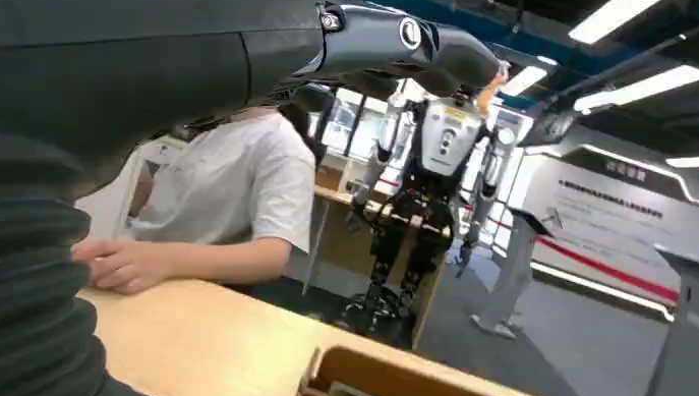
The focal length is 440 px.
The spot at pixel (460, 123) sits 206cm from the camera.
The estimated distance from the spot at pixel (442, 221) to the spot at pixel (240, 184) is 150cm.
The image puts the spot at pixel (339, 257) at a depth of 294cm.
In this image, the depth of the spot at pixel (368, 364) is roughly 25cm.
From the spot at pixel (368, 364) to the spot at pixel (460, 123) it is 193cm.
